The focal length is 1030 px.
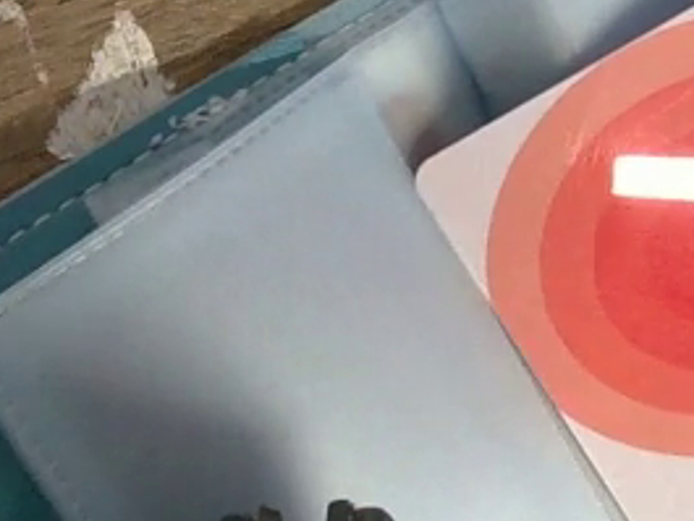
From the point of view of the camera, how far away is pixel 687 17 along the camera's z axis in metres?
0.10

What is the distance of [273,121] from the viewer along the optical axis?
0.10 m

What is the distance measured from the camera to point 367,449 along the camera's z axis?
107mm

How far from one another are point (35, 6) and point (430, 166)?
0.143ft

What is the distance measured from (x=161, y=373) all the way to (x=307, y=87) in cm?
3.1

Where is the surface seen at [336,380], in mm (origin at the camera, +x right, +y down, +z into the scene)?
(-1, 12, 105)

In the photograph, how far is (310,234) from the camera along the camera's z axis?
0.10 meters

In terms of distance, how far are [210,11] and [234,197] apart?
0.02 metres

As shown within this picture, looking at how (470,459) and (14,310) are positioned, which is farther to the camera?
(470,459)

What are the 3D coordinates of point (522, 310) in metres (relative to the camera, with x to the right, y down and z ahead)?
(0.019, 0.005, 0.115)

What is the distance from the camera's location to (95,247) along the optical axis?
9.3 cm

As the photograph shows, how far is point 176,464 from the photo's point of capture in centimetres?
9.8

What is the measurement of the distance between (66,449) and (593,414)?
60 millimetres

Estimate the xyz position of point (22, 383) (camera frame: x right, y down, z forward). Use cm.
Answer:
(-2.9, 1.1, 9.2)

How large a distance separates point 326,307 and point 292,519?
0.02m

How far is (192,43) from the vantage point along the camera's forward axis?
0.11m

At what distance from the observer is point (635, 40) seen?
0.349 ft

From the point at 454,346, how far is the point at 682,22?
0.04 meters

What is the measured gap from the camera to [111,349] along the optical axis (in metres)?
0.09
